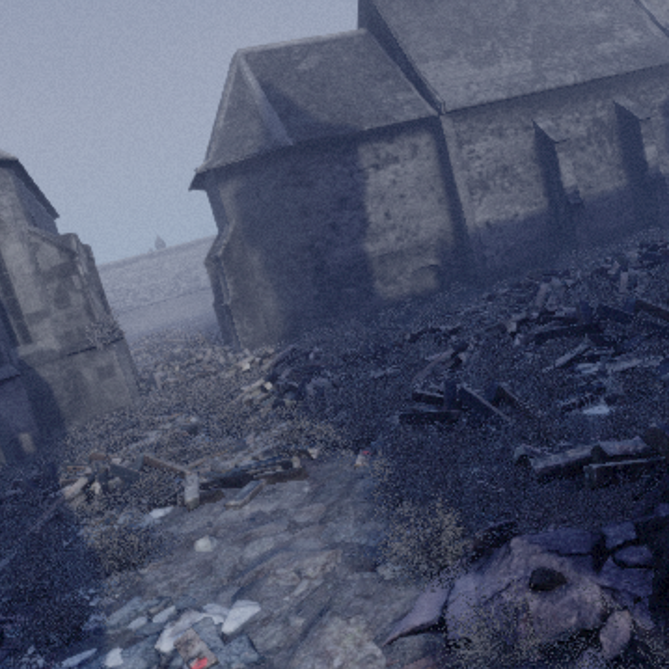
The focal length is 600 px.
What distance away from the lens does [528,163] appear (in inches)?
954

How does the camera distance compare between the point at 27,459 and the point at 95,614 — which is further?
the point at 27,459

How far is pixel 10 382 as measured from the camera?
13.6 m

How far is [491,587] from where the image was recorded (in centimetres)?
447

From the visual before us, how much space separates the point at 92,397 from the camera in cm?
1669

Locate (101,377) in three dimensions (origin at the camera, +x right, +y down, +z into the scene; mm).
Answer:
(-6451, 1182, 16577)

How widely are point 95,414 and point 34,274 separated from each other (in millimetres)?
4139

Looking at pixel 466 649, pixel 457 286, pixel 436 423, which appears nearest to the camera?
pixel 466 649

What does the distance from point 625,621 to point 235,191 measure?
21.2 metres

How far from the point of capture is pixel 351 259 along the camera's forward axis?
22.6 metres

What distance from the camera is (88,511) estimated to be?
9314 mm

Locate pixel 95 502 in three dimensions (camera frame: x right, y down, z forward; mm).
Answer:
(-3718, 2615, 9322)

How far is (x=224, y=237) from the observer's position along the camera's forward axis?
22945 mm

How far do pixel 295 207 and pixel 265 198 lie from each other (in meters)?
1.26

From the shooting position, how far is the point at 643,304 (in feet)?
35.7

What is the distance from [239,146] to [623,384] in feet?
58.7

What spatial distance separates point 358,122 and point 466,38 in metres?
7.16

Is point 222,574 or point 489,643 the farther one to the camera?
point 222,574

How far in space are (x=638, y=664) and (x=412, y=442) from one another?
4660mm

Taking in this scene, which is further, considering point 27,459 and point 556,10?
point 556,10

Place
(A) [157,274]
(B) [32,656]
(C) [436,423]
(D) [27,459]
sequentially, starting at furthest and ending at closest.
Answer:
(A) [157,274] > (D) [27,459] > (C) [436,423] > (B) [32,656]

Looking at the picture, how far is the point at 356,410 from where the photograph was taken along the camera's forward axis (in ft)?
34.9

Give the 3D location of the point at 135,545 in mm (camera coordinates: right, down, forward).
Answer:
(-2462, 2602, 7382)
